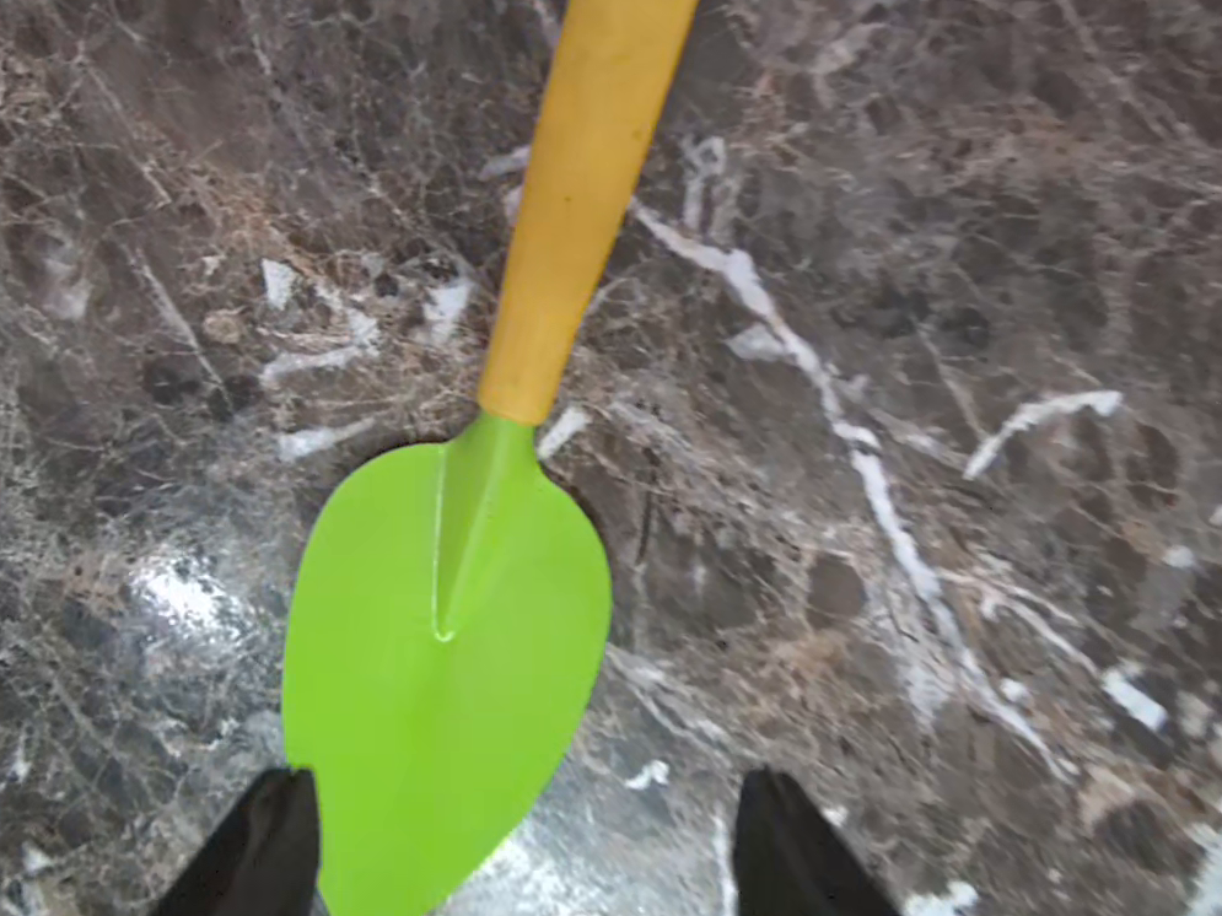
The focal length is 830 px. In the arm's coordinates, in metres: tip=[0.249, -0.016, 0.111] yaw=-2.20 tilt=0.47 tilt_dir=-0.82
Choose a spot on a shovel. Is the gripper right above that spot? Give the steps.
Shovel: at (448, 608)
Spot straight below the gripper: (484, 576)
Offset right in the picture ≈ -0.009 m
Offset up in the picture ≈ -0.006 m
Picture right, in the arm's axes = (cos(yaw), sin(yaw)) = (cos(-2.20), sin(-2.20)) = (-0.589, -0.808)
Picture up, in the arm's axes = (-sin(yaw), cos(yaw)) = (0.808, -0.589)
Move = offset right * picture right + offset up * picture up = -0.009 * (-0.589, -0.808) + (-0.006) * (0.808, -0.589) = (0.000, 0.011) m
New position = tip + move = (0.249, -0.016) + (0.000, 0.011) = (0.249, -0.005) m
Length of the move = sqrt(0.000^2 + 0.011^2) = 0.011 m
Lined up (within 0.02 m)? 0.011 < 0.02, so yes
